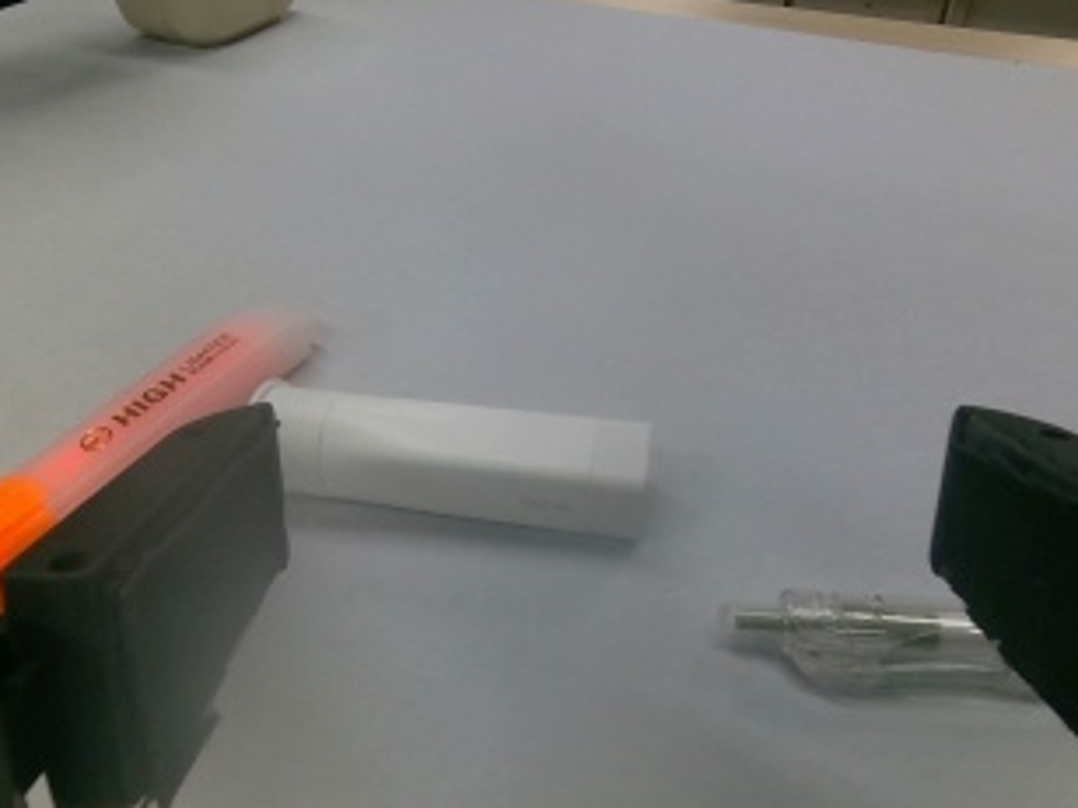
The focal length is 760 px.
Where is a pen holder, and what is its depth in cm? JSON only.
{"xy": [201, 8], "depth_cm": 40.5}
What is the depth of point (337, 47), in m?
0.407
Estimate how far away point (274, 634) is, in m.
0.154
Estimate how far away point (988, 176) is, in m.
0.269
